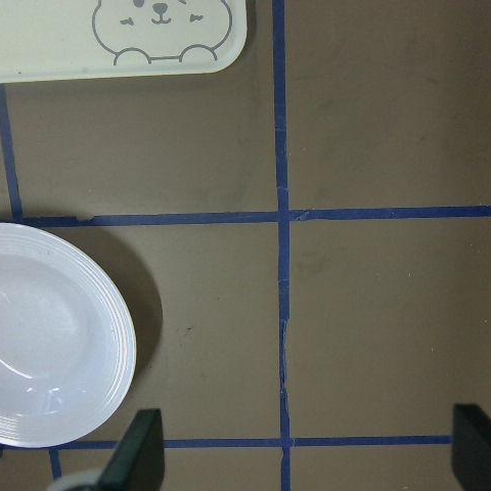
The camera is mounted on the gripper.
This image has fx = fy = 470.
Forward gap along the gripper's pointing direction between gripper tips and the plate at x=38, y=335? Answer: 29.4 cm
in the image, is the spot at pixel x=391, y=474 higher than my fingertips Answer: no
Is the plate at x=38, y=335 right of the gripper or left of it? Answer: left
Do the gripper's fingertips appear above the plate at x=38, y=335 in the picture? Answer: no
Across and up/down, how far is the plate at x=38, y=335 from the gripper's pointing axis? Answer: 23.7 cm left; 5.6 cm down
